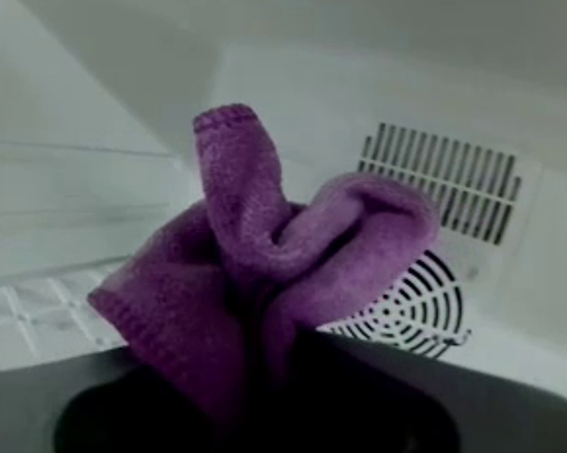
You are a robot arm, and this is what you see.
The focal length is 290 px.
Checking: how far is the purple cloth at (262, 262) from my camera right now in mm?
83 mm.

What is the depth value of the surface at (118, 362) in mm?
64 mm.

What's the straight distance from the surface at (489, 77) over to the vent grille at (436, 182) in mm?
55 mm.

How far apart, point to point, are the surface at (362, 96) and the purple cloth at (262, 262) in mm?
108 mm.

